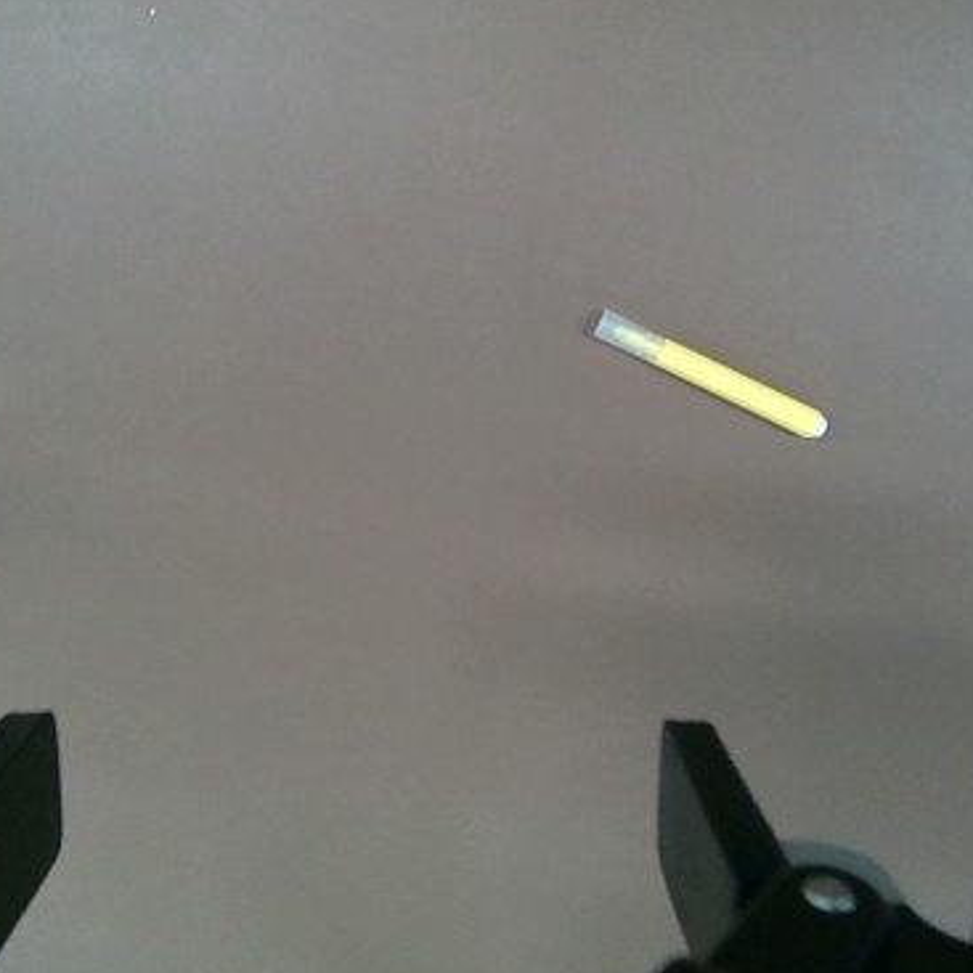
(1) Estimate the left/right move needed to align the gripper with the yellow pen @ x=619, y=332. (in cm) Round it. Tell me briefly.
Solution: My estimate is 11cm right.
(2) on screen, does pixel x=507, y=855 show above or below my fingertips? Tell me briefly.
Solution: In the image, pixel x=507, y=855 is below the fingertips.
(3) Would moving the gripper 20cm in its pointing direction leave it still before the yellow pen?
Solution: yes
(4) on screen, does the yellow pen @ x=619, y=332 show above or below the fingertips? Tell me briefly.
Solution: In the picture, the yellow pen @ x=619, y=332 is above the fingertips.
